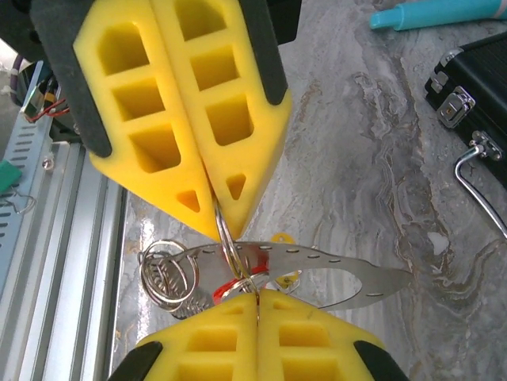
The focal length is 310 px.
Input: Which way should the black case at (x=467, y=85) slide to reach the nearer side edge of the photo, right or left?
Output: right
Input: If the black case at (x=467, y=85) were slid straight up to the top edge of the photo, would it still be in the left half?
Output: no
Input: Suppose the picture is rotated 360 degrees. Which side of the gripper would the metal handle at (x=478, y=150) then be on, right or left?
Output: right
